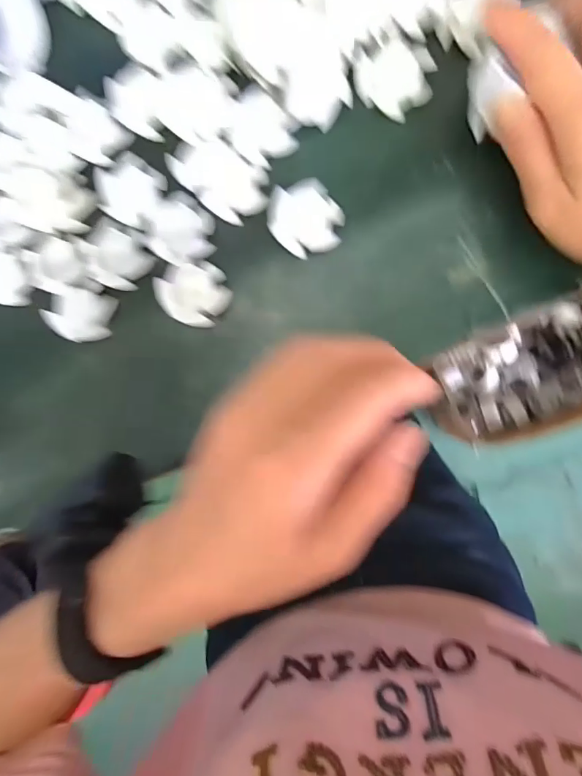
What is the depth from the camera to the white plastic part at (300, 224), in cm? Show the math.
Edge pixels: (306, 178), (306, 259)
Real span parallel to the image plane ≈ 5.0 cm
Span in pixels = 259 - 178 = 81 px
Focal length ≈ 450 px
Distance = focal length × real span / span in pixels = 450 × 5.0 / 81 = 27.8 cm
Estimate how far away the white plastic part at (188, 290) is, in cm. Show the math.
Edge pixels: (154, 293), (232, 293)
Real span parallel to the image plane ≈ 4.9 cm
Span in pixels = 232 - 154 = 78 px
Distance = focal length × real span / span in pixels = 450 × 4.9 / 78 = 28.3 cm
